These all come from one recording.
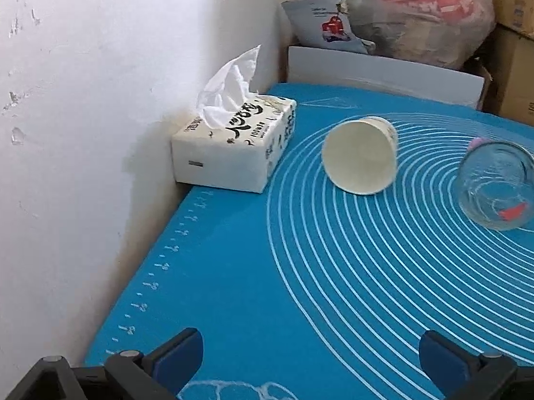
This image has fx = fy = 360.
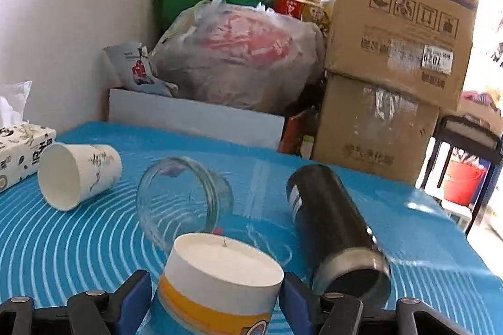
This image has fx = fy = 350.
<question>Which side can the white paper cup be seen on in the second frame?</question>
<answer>left</answer>
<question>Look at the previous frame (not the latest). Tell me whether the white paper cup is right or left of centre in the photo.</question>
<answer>right</answer>
